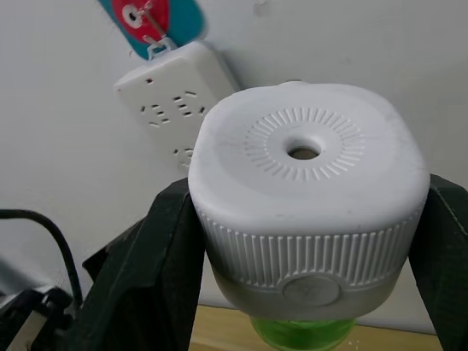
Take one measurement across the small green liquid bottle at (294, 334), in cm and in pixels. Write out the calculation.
Actual size ≈ 2.7 cm
Edge pixels: (258, 334), (346, 335)
Size in the image = √((346 - 258)² + (335 - 334)²) = 88 px
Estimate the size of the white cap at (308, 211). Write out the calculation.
Actual size ≈ 6.7 cm
Edge pixels: (308, 84), (308, 319)
Size in the image = 319 - 84 = 235 px
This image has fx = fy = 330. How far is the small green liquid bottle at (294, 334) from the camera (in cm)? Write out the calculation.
Depth = focal length × actual size / size in the image = 330 × 2.7 / 88 = 10.1 cm
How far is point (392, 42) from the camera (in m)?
0.18
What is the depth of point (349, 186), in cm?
7.1
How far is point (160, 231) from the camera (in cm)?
6.8
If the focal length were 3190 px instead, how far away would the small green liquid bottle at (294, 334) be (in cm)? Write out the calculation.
Depth = focal length × actual size / size in the image = 3190 × 2.7 / 88 = 97.9 cm
